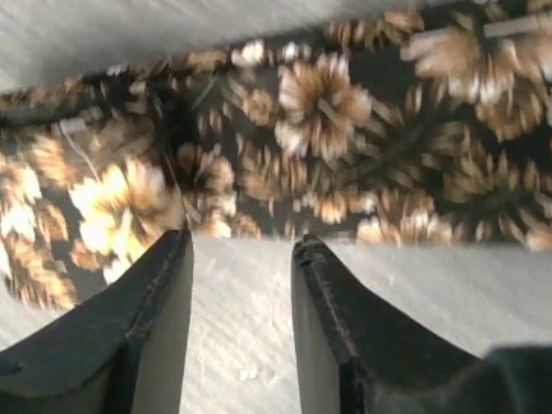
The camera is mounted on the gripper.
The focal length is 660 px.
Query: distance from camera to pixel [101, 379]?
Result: Around 6.7 cm.
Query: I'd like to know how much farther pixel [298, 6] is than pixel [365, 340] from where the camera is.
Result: Around 5.8 cm.
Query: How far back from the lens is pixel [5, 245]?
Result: Around 16.6 cm.
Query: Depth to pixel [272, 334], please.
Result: Around 20.4 cm.
